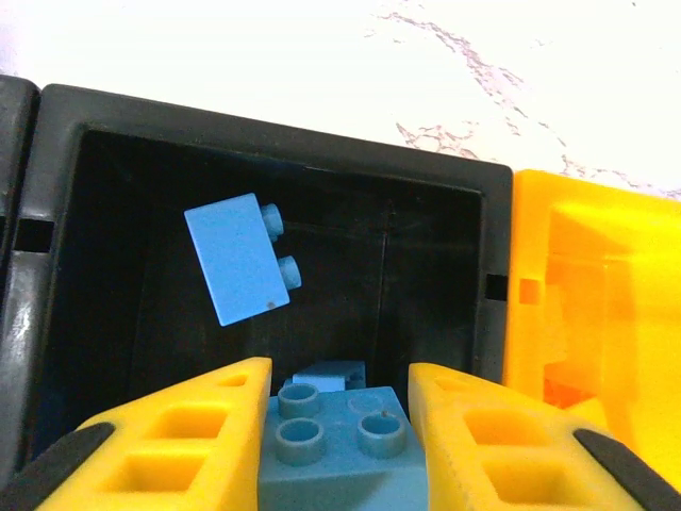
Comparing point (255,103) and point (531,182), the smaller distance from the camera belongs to point (531,182).
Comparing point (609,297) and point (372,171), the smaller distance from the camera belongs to point (372,171).
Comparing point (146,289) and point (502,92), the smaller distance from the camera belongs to point (146,289).
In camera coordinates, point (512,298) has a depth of 4.4 in.
